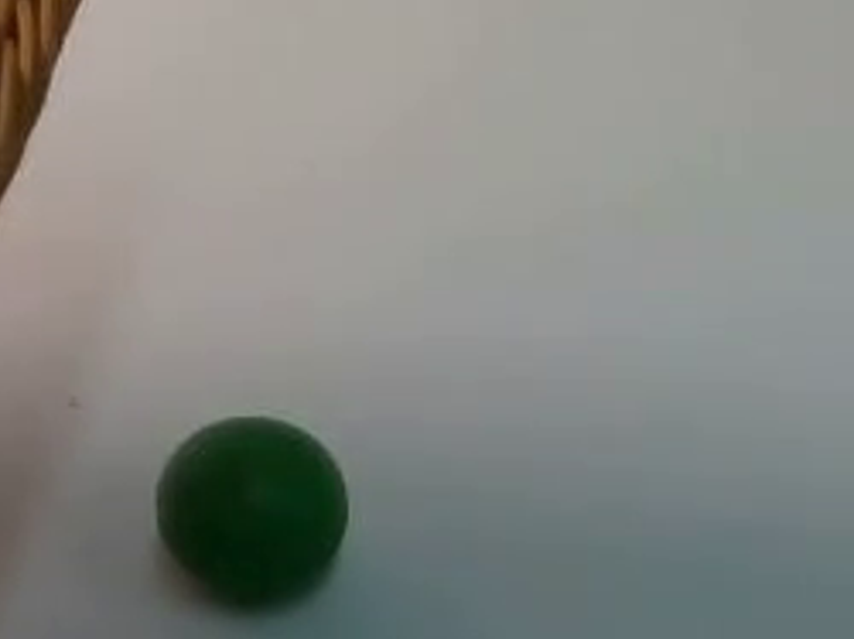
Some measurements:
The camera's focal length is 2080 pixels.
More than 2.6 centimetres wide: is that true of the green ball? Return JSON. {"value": true}
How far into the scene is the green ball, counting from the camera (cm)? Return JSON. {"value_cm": 47.9}
